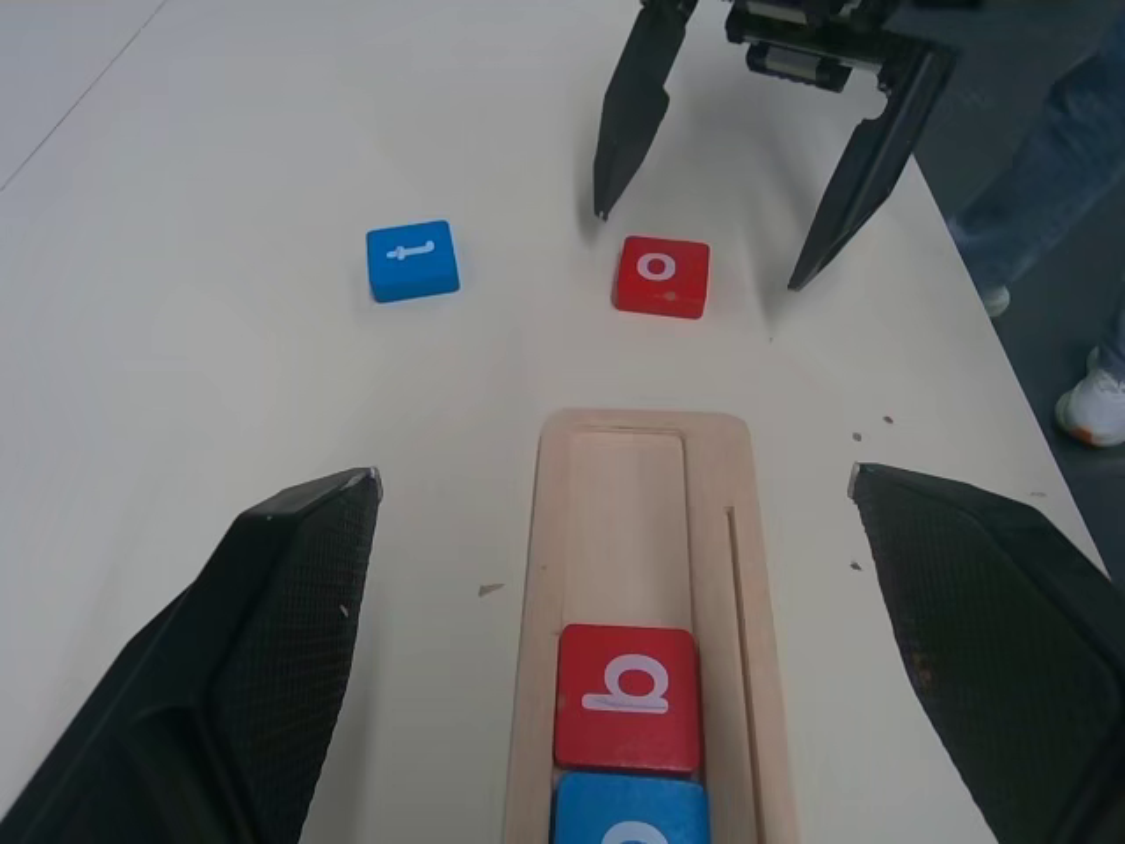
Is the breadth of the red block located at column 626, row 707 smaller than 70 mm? Yes
